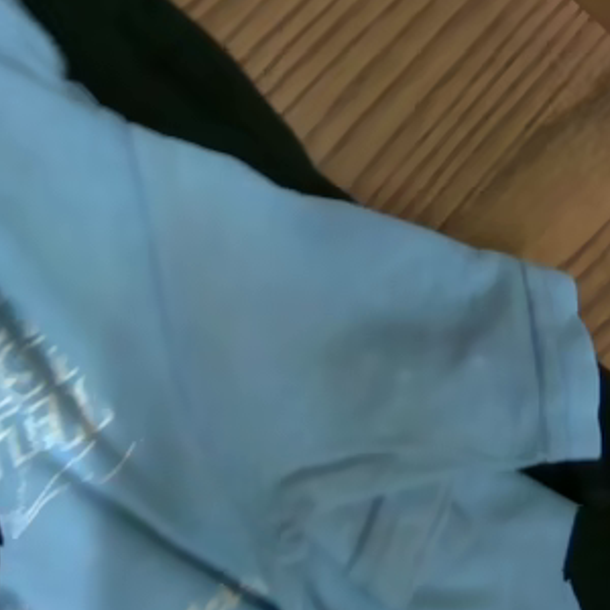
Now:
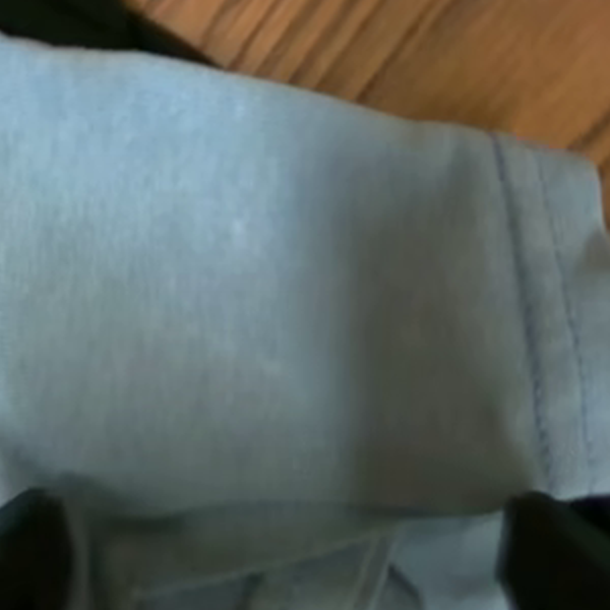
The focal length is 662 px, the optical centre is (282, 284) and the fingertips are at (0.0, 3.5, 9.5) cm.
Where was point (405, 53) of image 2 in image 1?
[466, 206]
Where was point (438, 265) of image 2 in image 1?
[489, 324]
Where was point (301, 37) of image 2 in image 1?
[408, 191]
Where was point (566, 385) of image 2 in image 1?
[556, 395]
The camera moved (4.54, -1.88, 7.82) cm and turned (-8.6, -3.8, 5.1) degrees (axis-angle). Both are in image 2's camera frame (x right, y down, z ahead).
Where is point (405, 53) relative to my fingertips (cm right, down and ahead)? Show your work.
Same point in image 1: (466, 206)
Lens distortion: small
Corrected for the turn = (466, 206) rotated by (8.6, 3.8, -5.1) degrees = (508, 81)
Shift in x = 508 - 405 = 103 px
Pixels from centre = 508 - 282 = 226 px
Depth = (focal length * move right - pixels from centre * move ahead) / shift = (662 * 4.54 - 226 * 7.82) / 103 = (3005.48 - 1767.32) / 103 = 1238.16 / 103 = 12.0 cm
Right of the camera = (x - centre x) * depth / focal length = (405 - 282) * 12.0 / 662 = 2.2 cm
Down from the camera = (y - centre y) * depth / focal length = (53 - 284) * 12.0 / 662 = -4.2 cm
Offset = (right, down, depth) - fingertips = (2.2, -4.2, 12.0) - (0.0, 3.5, 9.5) = (2.2, -7.7, 2.5) cm
Between the fingers? no
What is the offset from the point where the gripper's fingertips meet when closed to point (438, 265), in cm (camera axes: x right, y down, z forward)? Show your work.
Same point in image 1: (489, 324)
Lens distortion: small
Corrected for the turn = (489, 324) rotated by (8.6, 3.8, -5.1) degrees = (538, 203)
Shift in x = 538 - 438 = 100 px
Pixels from centre = 538 - 282 = 256 px
Depth = (focal length * move right - pixels from centre * move ahead) / shift = (662 * 4.54 - 256 * 7.82) / 100 = (3005.48 - 2001.92) / 100 = 1003.56 / 100 = 10.0 cm
Right of the camera = (x - centre x) * depth / focal length = (438 - 282) * 10.0 / 662 = 2.4 cm
Down from the camera = (y - centre y) * depth / focal length = (265 - 284) * 10.0 / 662 = -0.3 cm
Offset = (right, down, depth) - fingertips = (2.4, -0.3, 10.0) - (0.0, 3.5, 9.5) = (2.4, -3.8, 0.5) cm
Between the fingers? no
